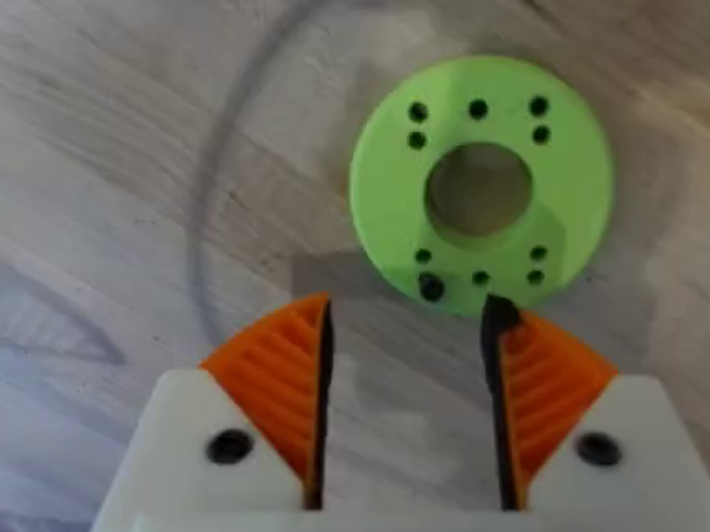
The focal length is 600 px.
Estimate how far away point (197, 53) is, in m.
0.209
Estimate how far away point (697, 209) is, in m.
0.218
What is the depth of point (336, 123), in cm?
21.5
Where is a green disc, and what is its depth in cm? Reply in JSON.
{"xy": [482, 99], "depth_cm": 19.0}
